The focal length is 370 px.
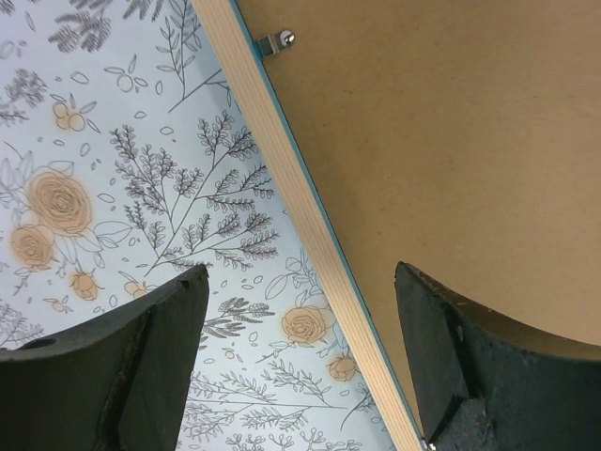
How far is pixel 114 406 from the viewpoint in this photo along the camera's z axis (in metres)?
0.08

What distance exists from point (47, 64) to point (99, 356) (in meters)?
0.18

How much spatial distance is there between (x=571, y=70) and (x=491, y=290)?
0.344 feet

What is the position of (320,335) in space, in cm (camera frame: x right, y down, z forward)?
(0.9, 6.6, 22.3)

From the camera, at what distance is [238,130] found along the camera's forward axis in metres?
0.18

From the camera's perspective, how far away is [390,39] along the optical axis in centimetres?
15.1

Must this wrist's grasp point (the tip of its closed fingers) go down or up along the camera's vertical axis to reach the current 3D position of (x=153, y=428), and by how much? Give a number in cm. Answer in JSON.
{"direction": "down", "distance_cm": 3.3}

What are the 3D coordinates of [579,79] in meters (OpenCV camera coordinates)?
(0.110, -0.059, 0.146)

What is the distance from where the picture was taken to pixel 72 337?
7.8 cm

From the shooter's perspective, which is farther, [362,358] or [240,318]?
[240,318]

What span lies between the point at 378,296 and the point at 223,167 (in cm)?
10.8

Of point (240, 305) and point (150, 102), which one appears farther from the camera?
point (240, 305)

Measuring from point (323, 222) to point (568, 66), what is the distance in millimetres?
119

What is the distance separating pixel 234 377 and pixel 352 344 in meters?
0.10

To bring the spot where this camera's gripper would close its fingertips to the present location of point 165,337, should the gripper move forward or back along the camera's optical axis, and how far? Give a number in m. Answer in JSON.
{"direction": "back", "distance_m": 0.046}

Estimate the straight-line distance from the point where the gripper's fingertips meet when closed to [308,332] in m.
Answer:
0.09

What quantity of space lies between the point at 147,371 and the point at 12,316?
23.1 cm

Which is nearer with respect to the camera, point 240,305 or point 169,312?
point 169,312

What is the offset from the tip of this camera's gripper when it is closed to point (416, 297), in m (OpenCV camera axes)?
(0.039, 0.004, -0.028)

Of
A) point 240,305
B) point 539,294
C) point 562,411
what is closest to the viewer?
point 562,411

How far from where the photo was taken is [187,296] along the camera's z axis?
0.12 meters

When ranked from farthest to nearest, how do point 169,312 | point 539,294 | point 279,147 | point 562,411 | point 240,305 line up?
point 240,305, point 539,294, point 279,147, point 169,312, point 562,411

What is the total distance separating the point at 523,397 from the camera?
6.2 centimetres

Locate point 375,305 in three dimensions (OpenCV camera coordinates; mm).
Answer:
(38, 44, 202)

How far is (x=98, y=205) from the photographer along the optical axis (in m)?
0.21

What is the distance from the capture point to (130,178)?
20.0 cm

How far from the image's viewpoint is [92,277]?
230 mm
